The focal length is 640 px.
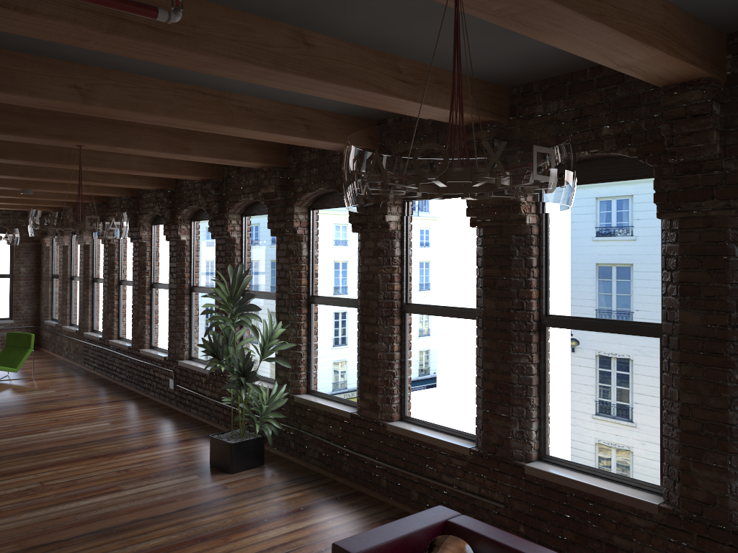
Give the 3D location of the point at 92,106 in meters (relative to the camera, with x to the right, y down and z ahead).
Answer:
(-1.81, -0.92, 4.18)

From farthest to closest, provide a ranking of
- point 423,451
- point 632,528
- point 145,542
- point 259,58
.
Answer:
point 423,451, point 145,542, point 632,528, point 259,58

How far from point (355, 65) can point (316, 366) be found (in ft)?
12.7

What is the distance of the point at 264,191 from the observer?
22.6 feet

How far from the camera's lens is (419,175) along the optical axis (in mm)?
1878

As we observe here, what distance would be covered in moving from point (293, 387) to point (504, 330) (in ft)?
9.71

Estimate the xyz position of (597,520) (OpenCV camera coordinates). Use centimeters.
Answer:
(146, 176, 410)

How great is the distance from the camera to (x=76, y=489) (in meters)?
5.87

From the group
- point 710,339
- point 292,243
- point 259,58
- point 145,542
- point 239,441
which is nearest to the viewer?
point 259,58

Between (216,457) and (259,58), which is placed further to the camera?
(216,457)

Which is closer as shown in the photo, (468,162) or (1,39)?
(468,162)

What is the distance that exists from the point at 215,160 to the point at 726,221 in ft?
15.1

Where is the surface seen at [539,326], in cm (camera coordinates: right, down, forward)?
(124, 58, 464)

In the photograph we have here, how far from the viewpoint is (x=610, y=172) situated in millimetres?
4240

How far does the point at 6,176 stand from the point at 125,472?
3946 millimetres

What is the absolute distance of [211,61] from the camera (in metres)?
3.20

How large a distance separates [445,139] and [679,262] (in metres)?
2.49

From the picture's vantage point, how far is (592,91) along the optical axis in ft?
13.6

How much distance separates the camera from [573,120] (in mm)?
4241

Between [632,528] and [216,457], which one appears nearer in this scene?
[632,528]

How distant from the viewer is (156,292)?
33.1ft

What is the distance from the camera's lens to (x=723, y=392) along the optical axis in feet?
11.6

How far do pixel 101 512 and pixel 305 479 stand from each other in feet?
6.01
